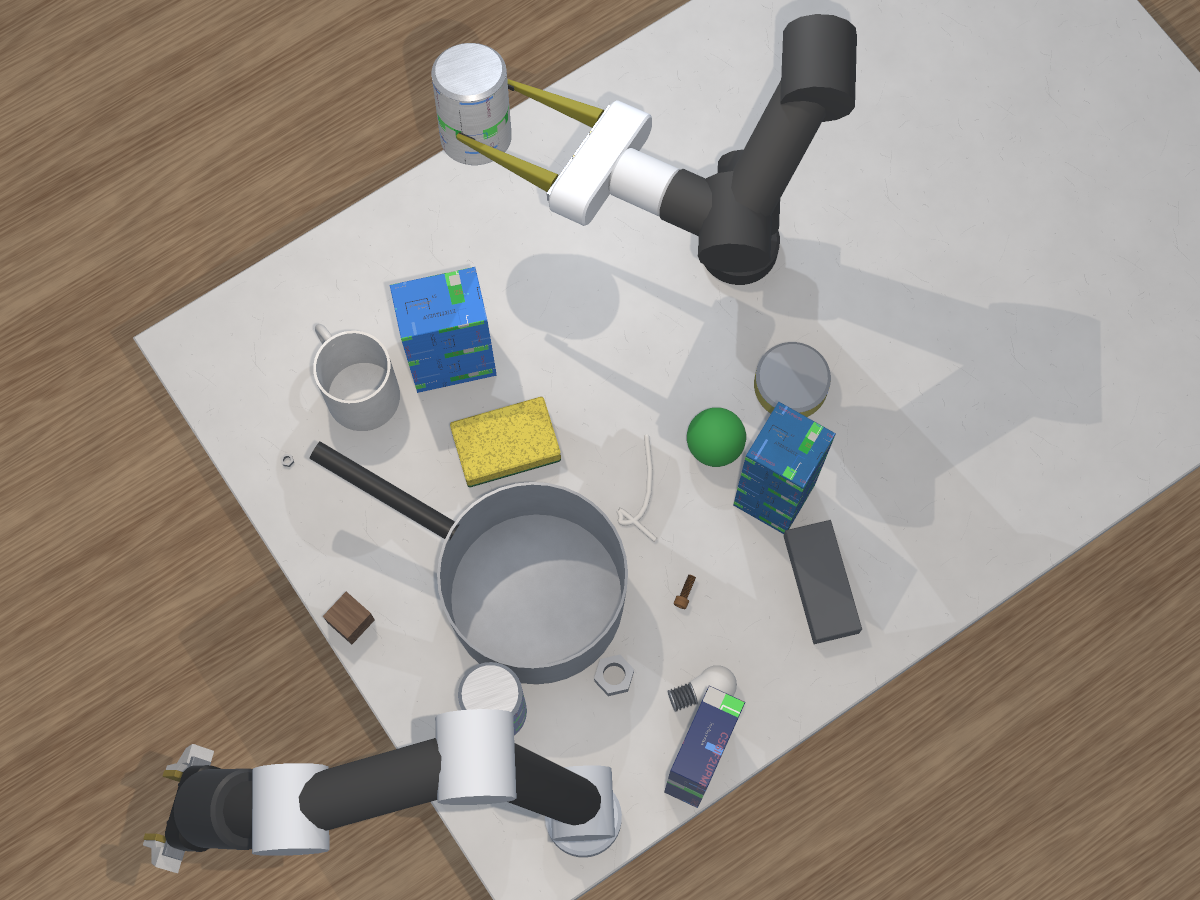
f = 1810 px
I need to know which is nearer the camera, the point at (629, 180) or the mug @ (356, 378).
the point at (629, 180)
From the camera's point of view, is the point at (411, 615) more than 4 m away? (yes/no)
no
What's the range from the camera to the pot @ (519, 572)? Roughly is fine.
2.0 m
Estimate, in the real 3D scene, the distance from the bolt @ (685, 593) to the mug @ (356, 378). Roughly is fine.
0.5 m
